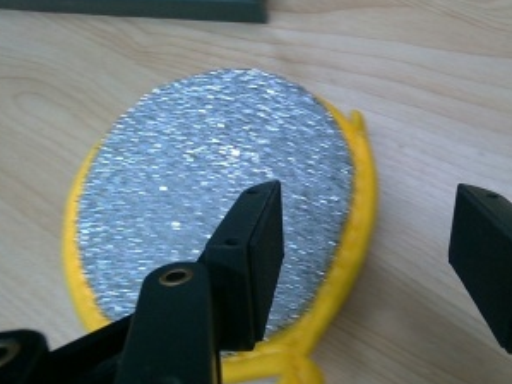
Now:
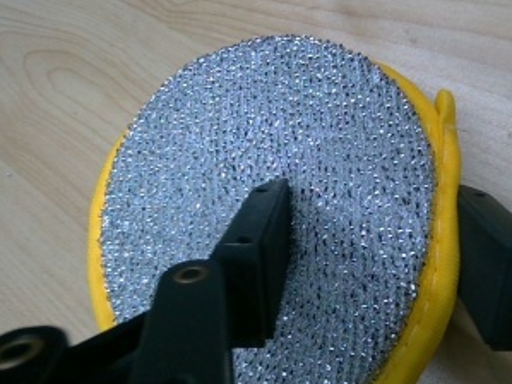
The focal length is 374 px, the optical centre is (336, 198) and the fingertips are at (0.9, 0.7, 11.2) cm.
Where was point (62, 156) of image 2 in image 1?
[24, 166]
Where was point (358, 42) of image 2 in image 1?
[292, 79]
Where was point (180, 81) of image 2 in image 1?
[154, 97]
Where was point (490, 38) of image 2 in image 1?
[385, 81]
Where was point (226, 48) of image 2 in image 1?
[193, 75]
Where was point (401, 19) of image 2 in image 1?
[323, 65]
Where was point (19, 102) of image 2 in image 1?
out of view
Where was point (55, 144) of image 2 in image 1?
[18, 156]
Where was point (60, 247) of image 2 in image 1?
[19, 246]
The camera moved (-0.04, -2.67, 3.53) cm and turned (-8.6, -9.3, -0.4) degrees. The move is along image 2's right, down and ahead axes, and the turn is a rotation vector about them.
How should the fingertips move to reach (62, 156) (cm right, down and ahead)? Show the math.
Same point in image 1: (24, 166)
Lens distortion: small
Without the rotation = (24, 166) rotated by (8.6, 9.3, 0.4) degrees = (110, 113)
Disparity in x = 110 - 62 = 48 px
Pixels from centre = 110 - 336 = -226 px
Depth = (focal length · move right - pixels from centre · move ahead) / disparity = (374 · (-0.04) - (-226) · 3.53) / 48 = (-14.96 - (-797.78)) / 48 = 782.82 / 48 = 16.3 cm
Right of the camera ≈ -12.1 cm
Down from the camera ≈ -1.8 cm
Offset = (right, down, depth) - fingertips = (-12.1, -1.8, 16.3) - (0.9, 0.7, 11.2) = (-13.0, -2.5, 5.1) cm
If I closed now, would that point be between the fingertips? no
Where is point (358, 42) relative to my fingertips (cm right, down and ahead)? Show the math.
Same point in image 1: (292, 79)
Lens distortion: small
Without the rotation = (292, 79) rotated by (8.6, 9.3, 0.4) degrees = (353, 14)
Disparity in y = 14 - 42 = -28 px
Pixels from centre = 14 - 198 = -184 px
Depth = (focal length · move down - pixels from centre · move ahead) / disparity = (374 · (-2.67) - (-184) · 3.53) / (-28) = (-998.58 - (-649.52)) / (-28) = -349.06 / (-28) = 12.5 cm
Right of the camera = (x - centre x) · depth / focal length = (358 - 336) · 12.5 / 374 = 0.7 cm
Down from the camera = (y - centre y) · depth / focal length = (42 - 198) · 12.5 / 374 = -5.2 cm
Offset = (right, down, depth) - fingertips = (0.7, -5.2, 12.5) - (0.9, 0.7, 11.2) = (-0.2, -5.9, 1.3) cm
If I closed now, would that point be between the fingertips? no
